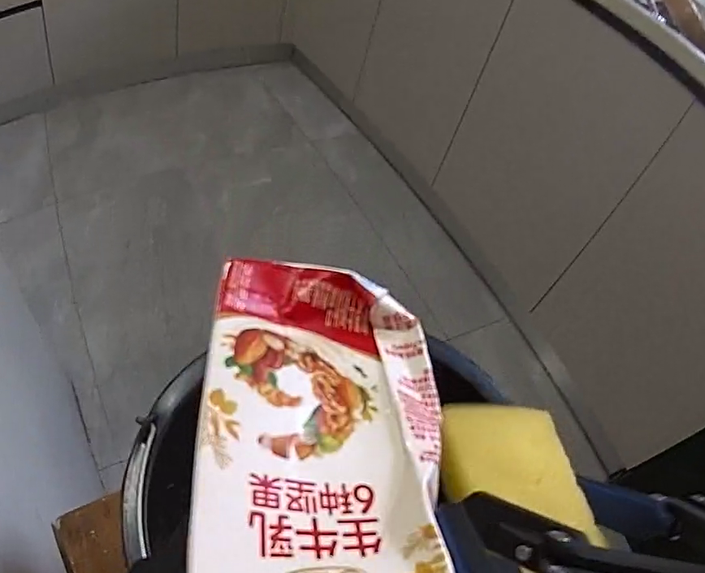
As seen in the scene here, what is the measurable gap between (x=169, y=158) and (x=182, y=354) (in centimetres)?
67.5

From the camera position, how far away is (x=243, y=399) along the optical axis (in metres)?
0.111

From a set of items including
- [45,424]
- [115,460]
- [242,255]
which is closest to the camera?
[45,424]

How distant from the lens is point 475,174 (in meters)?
1.210

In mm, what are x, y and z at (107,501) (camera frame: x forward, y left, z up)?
(427, 250, -211)

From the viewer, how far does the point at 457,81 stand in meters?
1.145

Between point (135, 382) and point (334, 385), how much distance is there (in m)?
0.959

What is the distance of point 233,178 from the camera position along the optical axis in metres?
1.377

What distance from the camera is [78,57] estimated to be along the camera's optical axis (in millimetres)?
1396

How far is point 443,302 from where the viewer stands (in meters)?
1.259

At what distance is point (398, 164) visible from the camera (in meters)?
1.488

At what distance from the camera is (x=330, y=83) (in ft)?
5.437

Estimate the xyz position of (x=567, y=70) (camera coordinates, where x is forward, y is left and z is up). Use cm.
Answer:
(86.3, -42.2, 44.8)

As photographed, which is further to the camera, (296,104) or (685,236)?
(296,104)

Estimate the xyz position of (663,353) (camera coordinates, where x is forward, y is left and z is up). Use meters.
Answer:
(0.851, -0.624, -0.102)

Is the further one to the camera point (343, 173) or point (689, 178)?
point (343, 173)

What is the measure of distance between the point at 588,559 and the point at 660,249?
2.904 feet

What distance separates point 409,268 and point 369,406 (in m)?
1.196

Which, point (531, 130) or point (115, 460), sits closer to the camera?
point (115, 460)

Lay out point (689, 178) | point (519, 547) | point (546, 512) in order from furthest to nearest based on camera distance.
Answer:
point (689, 178), point (546, 512), point (519, 547)

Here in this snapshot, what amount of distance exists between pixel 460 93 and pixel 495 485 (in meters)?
1.147

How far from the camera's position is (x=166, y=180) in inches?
52.28

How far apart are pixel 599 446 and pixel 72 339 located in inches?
49.49
